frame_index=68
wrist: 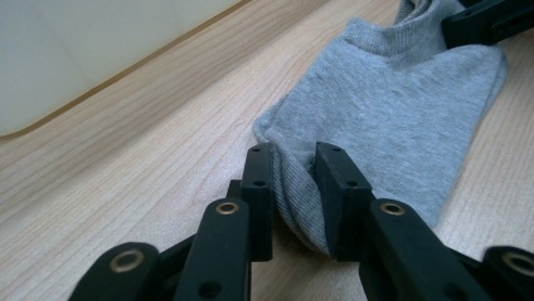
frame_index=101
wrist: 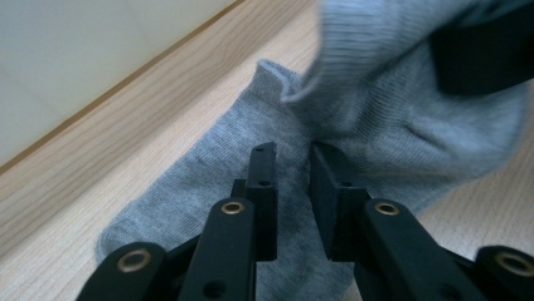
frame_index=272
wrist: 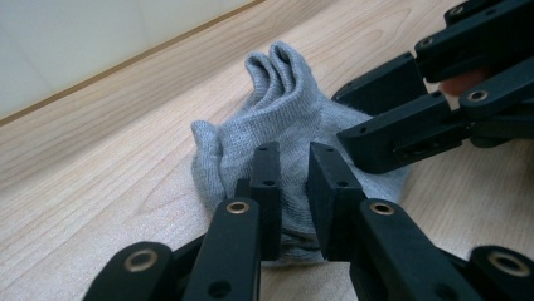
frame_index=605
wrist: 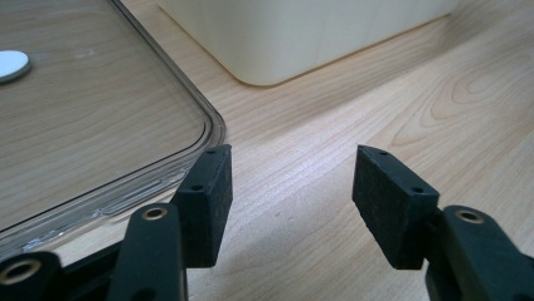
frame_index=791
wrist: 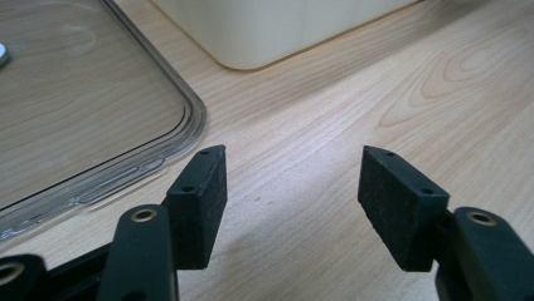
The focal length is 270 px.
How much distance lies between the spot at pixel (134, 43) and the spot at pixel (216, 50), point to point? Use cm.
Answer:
about 7.2 cm
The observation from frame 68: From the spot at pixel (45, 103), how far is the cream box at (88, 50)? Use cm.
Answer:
about 3.1 cm
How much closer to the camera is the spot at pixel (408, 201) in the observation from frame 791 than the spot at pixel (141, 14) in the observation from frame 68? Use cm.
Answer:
6.2 cm
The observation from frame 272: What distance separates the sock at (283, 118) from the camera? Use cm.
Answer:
about 9.6 cm
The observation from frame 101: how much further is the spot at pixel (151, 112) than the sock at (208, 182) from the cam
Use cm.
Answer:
about 4.3 cm
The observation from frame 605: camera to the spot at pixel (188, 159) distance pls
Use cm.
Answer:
about 14.9 cm
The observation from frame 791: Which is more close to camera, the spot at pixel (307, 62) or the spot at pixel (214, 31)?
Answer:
the spot at pixel (214, 31)
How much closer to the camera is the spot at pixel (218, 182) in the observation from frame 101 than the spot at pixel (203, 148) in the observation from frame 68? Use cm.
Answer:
2.6 cm
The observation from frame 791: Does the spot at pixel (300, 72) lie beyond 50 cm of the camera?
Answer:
no
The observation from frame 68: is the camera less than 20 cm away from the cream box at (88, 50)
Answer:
yes
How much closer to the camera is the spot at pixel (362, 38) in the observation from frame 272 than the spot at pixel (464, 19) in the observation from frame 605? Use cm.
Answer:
10.2 cm
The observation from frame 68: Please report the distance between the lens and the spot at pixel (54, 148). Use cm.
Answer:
about 12.3 cm
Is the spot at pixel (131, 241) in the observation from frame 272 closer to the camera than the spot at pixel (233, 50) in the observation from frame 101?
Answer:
yes
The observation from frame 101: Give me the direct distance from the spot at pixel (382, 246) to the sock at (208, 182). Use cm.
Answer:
about 6.3 cm
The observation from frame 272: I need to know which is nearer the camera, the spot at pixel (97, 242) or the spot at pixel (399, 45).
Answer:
the spot at pixel (97, 242)
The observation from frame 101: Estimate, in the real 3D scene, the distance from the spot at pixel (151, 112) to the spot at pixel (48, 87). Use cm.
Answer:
about 4.4 cm
